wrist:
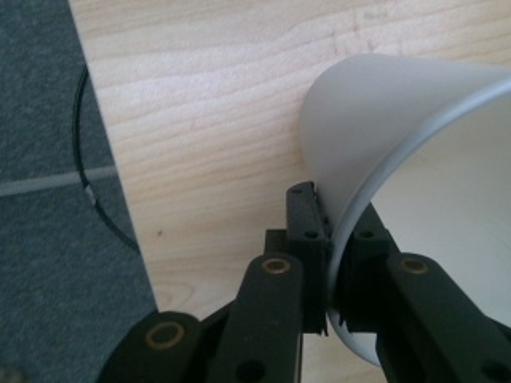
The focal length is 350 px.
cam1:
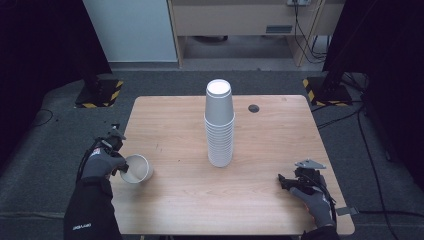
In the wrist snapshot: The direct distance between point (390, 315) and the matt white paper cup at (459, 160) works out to 123 mm.
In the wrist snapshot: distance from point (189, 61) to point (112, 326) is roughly 927 mm
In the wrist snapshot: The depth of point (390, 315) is 72 mm.
